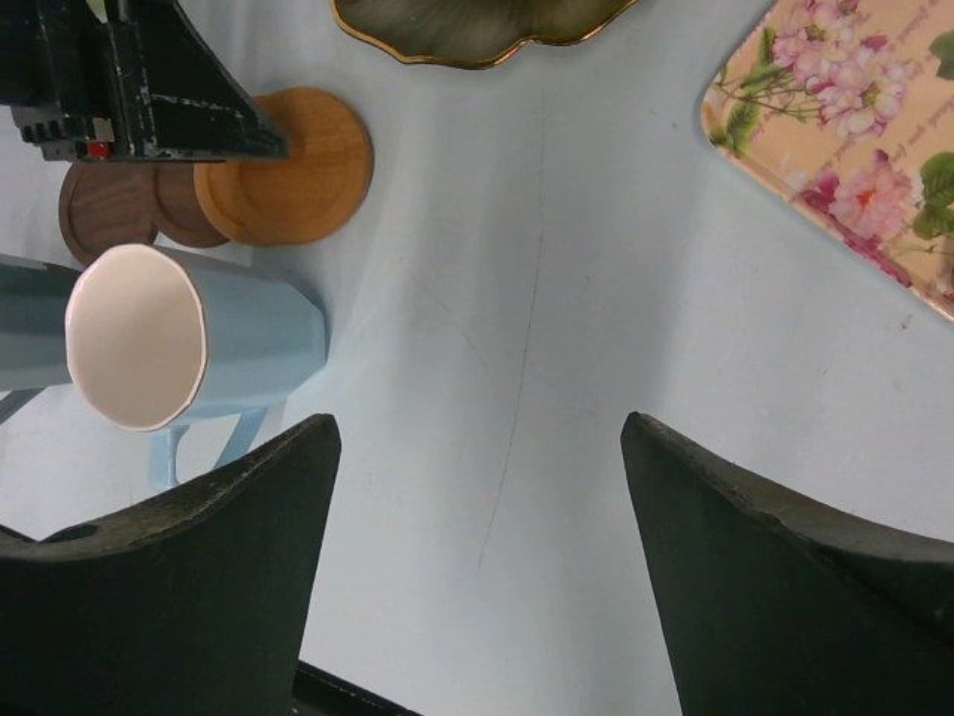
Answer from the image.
To tow the dark brown round wooden coaster located at <181, 220> further from the centre of the photo, which side of it should the rope be tied to, left or right? -> left
If the photo were flipped horizontally, which side would the floral tray located at <829, 105> be on, right or left? -> left
